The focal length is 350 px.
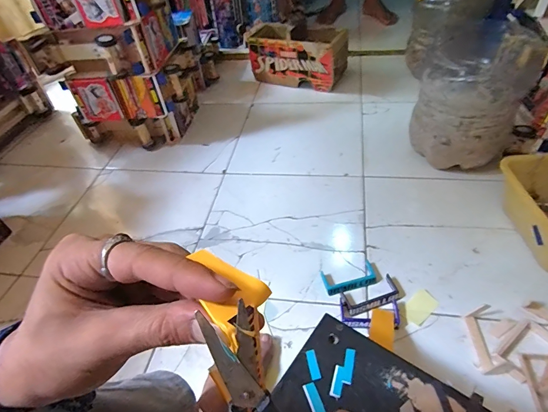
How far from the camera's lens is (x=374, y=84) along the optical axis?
1351 millimetres

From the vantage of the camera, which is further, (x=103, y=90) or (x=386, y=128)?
(x=386, y=128)

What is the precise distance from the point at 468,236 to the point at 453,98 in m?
0.30

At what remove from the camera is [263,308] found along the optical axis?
0.70 m

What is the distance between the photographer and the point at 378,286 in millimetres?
702

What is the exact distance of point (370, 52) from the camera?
143.0 cm

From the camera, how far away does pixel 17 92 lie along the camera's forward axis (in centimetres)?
120.7

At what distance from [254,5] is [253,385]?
1512mm

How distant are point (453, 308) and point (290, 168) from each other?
1.743 feet

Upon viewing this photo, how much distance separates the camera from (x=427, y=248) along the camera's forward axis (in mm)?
751

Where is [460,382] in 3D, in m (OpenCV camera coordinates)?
(0.305, 0.289, 0.574)

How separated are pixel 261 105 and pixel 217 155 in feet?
1.00

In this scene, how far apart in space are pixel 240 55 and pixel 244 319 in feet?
5.25

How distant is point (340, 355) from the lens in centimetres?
49.5

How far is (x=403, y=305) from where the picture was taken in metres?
0.68

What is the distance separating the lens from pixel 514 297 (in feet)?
2.15

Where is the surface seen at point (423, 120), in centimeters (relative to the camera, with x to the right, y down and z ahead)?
(36.8, -21.1, 86.3)

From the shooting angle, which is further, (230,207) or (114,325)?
(230,207)

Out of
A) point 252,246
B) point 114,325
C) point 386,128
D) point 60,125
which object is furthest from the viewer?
point 60,125

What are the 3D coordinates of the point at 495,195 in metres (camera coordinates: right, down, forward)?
(0.520, -0.024, 0.821)

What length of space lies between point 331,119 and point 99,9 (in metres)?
0.70

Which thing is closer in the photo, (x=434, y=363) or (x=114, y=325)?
(x=114, y=325)

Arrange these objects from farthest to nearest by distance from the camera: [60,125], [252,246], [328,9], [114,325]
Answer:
[328,9]
[60,125]
[252,246]
[114,325]
